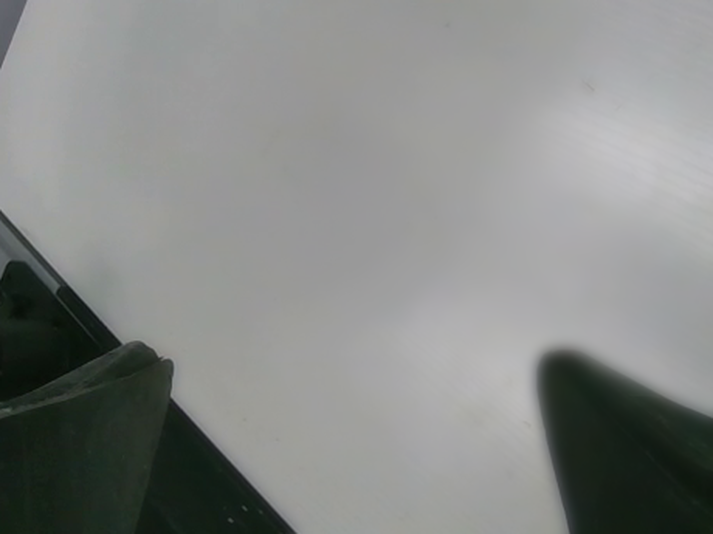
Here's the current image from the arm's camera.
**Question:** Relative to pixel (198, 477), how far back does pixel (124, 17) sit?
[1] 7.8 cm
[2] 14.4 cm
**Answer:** [1]

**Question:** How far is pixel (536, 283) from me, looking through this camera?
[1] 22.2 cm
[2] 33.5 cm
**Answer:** [2]

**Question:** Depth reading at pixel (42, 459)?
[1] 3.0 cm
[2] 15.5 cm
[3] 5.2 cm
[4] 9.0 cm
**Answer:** [4]

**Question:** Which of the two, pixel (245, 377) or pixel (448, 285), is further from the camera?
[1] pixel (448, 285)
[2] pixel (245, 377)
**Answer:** [2]

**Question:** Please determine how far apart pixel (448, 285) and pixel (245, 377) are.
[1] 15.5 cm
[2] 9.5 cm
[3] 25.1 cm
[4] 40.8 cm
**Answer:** [1]

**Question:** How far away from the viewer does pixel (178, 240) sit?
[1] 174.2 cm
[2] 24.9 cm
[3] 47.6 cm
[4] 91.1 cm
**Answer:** [3]

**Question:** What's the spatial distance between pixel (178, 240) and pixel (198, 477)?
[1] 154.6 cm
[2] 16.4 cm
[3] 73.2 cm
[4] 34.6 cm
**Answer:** [2]

